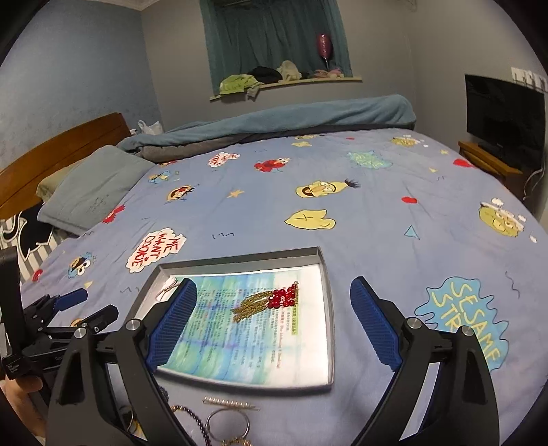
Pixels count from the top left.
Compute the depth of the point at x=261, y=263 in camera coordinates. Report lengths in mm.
Approx. 319 millimeters.
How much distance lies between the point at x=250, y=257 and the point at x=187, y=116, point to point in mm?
Approx. 2305 millimeters.
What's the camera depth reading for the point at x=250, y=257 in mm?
Approx. 317 millimeters.
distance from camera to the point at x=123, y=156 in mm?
Approx. 990 millimeters.
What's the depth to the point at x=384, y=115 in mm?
Approx. 870 millimeters.
